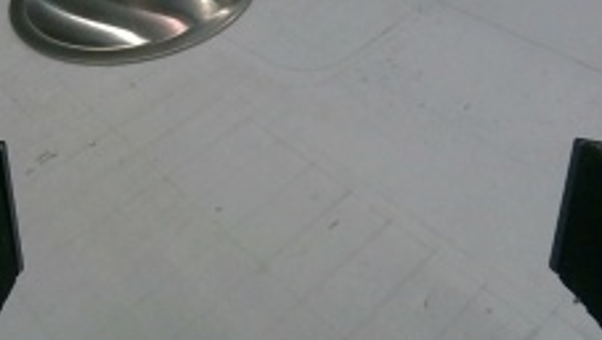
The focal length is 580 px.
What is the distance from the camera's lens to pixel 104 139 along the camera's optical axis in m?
0.25

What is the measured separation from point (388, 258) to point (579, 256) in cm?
12.5

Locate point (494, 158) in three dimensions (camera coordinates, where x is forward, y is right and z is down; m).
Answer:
(0.245, 0.077, -0.005)

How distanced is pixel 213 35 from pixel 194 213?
0.11 m

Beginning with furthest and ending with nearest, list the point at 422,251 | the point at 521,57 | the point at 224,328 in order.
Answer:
the point at 521,57 > the point at 422,251 > the point at 224,328

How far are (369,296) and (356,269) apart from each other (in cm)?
1.1

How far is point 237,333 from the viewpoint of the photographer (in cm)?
19.3

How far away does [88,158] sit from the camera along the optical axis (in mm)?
241

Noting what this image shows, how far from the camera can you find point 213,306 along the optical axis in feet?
0.65

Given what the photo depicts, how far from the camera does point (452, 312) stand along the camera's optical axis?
0.659 feet

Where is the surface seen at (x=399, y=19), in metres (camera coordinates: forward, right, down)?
(0.306, 0.050, -0.078)

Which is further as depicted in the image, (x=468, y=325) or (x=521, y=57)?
(x=521, y=57)

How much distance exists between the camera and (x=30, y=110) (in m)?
0.26

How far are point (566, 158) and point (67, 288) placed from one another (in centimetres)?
20.0

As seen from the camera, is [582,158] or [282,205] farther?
[282,205]

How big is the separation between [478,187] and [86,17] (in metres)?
0.22

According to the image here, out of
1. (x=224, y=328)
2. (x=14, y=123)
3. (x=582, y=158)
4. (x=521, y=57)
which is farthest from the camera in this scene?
(x=521, y=57)

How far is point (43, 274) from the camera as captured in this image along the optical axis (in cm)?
20.4

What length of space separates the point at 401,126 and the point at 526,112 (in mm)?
54

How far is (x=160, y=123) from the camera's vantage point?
0.838 ft

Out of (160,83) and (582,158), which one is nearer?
(582,158)

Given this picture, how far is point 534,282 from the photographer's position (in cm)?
20.9

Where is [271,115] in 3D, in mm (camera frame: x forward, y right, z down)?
(260, -14, -25)
